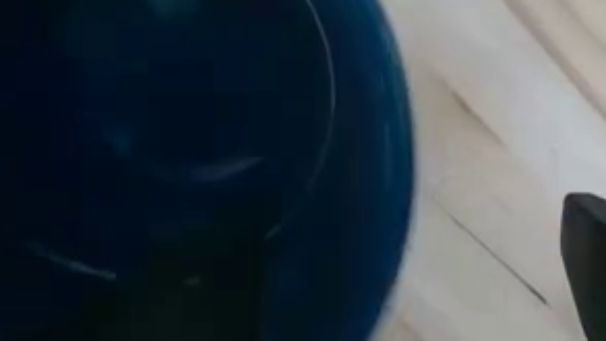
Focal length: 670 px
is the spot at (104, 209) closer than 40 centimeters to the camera Yes
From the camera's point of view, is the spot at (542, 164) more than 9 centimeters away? Yes
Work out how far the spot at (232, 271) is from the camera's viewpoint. 8.7 centimeters
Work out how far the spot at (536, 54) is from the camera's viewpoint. 16.9 centimeters
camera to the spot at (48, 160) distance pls 17.1 centimeters
